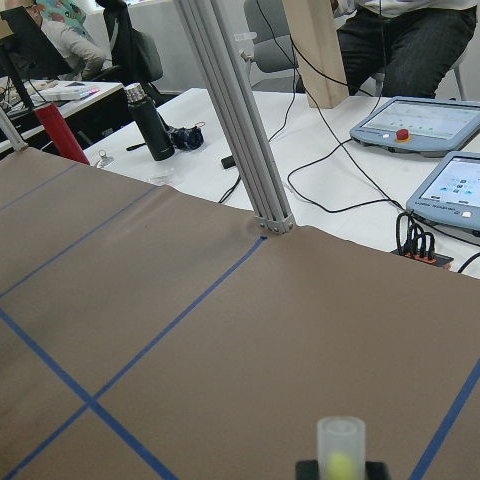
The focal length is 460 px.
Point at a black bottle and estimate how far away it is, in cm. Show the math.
Pixel: (143, 110)
Opposite edges: (131, 84), (165, 158)
Size in pixels = √((165 - 131)² + (158 - 84)²) = 81 px
Real size ≈ 23.3 cm
Distance from the camera = focal length · real size / size in pixels = 460 · 23.3 / 81 = 132.3 cm
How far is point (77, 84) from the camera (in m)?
2.492
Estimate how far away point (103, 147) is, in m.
1.667
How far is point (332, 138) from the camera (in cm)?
125.5
